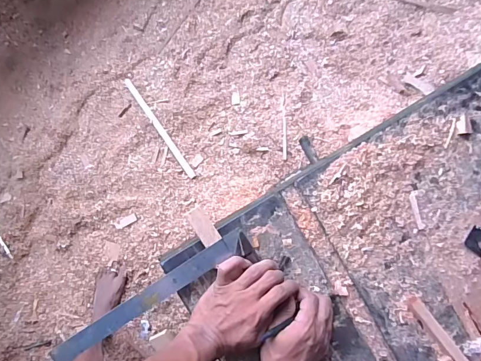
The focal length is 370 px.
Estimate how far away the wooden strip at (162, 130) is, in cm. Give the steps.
Opposite edges: (125, 79), (194, 178)
Actual size: about 37.0 cm
Apparent size = sqrt((194 - 125)^2 + (178 - 79)^2) = 121 px
Depth = focal length * actual size / apparent size = 370 * 37.0 / 121 = 113.1 cm
